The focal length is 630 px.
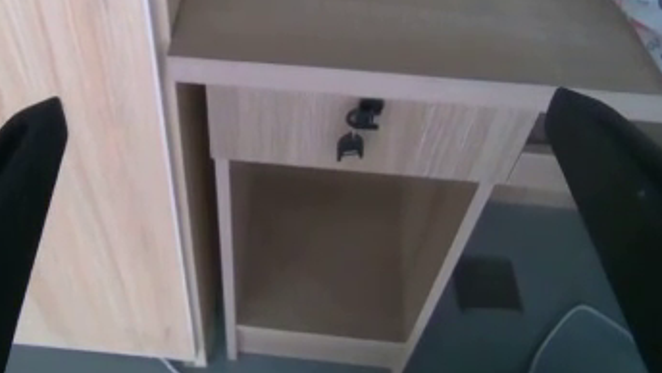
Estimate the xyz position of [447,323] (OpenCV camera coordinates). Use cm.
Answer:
(18.5, 22.5, 108.0)

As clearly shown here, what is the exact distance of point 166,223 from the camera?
2.118 feet

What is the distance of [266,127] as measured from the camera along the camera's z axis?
553mm

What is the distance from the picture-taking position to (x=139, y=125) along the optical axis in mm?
530

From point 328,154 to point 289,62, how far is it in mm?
118

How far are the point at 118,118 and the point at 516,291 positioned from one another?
81.0 cm

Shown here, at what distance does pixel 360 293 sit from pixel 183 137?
1.642 ft

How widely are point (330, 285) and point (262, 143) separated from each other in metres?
0.45

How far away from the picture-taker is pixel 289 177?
3.530 feet

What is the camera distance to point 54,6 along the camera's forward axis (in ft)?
1.41

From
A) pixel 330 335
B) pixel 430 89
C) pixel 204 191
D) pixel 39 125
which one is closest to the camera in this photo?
pixel 39 125

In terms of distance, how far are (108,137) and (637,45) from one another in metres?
0.45

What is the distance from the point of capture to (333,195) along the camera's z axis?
1065 mm

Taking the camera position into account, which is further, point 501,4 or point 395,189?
point 395,189

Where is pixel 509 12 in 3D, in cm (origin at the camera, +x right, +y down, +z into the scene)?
(15.1, -14.9, 55.3)

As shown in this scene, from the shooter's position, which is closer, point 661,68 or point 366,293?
point 661,68

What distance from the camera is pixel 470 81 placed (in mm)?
500

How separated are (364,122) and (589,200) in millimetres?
416

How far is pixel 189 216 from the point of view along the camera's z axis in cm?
64.6

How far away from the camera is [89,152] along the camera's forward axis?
0.56 m

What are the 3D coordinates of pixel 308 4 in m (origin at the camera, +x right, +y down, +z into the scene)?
(-0.019, -0.155, 0.531)

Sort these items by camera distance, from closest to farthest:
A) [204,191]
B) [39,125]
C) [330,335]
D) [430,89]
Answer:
[39,125], [430,89], [204,191], [330,335]

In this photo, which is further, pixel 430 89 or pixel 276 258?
pixel 276 258
